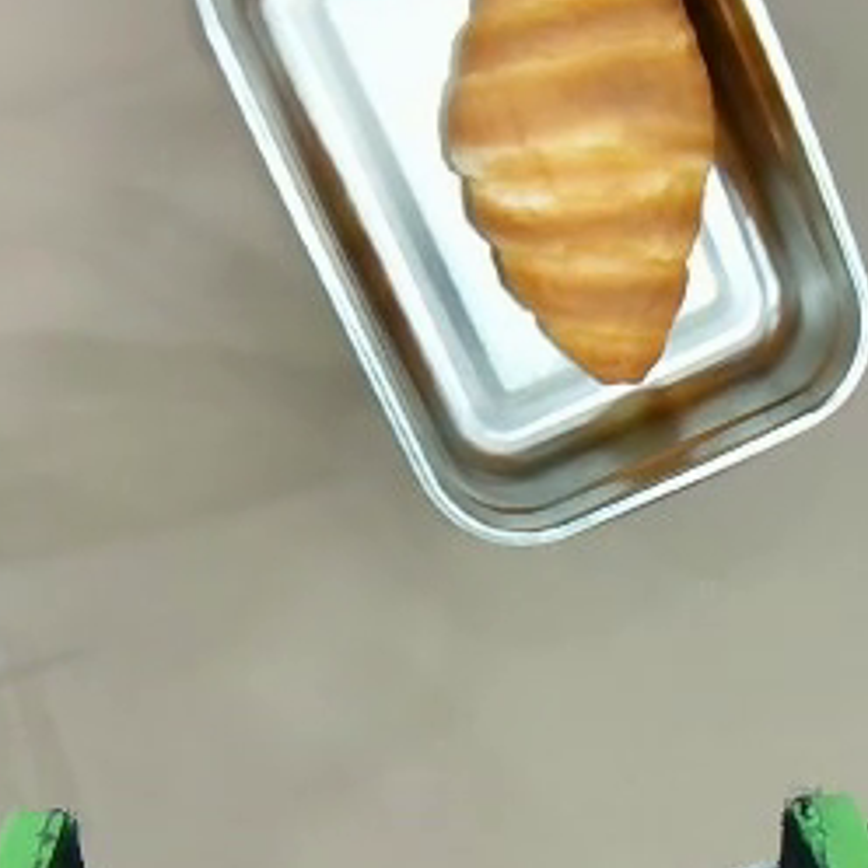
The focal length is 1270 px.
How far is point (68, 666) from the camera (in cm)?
40.0
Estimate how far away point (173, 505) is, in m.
0.385
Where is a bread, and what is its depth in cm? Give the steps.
Location: (582, 134)
Edges: (453, 87), (711, 136)
Span in the image = √((711 - 453)² + (136 - 87)²) = 263 px
True span ≈ 6.8 cm
Distance from the camera = focal length × true span / span in the image = 1270 × 6.8 / 263 = 32.8 cm
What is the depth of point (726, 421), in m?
0.341
